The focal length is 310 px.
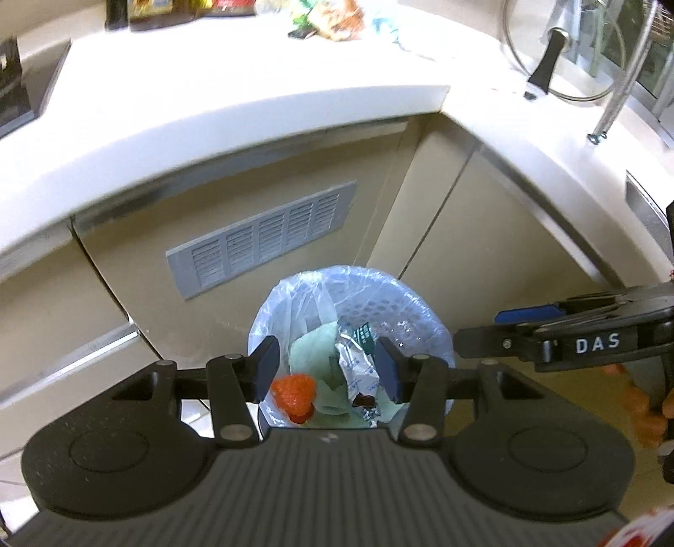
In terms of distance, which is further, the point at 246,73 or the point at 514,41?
the point at 514,41

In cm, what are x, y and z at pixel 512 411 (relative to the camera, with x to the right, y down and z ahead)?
(4.4, 3.5, 6.0)

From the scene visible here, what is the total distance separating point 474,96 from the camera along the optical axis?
0.278 metres

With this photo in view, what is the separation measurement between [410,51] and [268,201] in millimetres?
287

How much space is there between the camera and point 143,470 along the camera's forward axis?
0.140 feet

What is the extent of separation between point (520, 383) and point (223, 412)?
0.266 feet

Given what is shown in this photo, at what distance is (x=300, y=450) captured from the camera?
5.5cm

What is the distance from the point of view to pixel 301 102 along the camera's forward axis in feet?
0.669

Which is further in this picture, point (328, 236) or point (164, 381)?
point (328, 236)

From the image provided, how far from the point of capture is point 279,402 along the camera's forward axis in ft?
1.132

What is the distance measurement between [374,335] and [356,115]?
30.4 centimetres

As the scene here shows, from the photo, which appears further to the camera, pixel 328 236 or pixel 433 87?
pixel 328 236

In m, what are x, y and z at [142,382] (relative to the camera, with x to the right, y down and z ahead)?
(-0.057, 0.035, 0.078)

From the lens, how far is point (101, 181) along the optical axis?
148mm

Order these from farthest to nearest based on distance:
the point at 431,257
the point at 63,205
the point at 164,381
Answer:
the point at 431,257, the point at 63,205, the point at 164,381

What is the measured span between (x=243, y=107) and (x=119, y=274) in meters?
0.178

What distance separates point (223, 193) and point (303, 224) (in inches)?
5.06

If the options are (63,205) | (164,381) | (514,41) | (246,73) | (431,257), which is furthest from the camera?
(514,41)

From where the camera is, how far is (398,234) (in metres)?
0.500

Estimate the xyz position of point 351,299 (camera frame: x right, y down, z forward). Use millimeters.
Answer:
(30, 46, 433)

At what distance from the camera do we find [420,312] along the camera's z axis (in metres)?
0.400

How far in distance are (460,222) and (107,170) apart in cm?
39.1

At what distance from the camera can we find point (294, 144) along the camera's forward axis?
0.260 metres
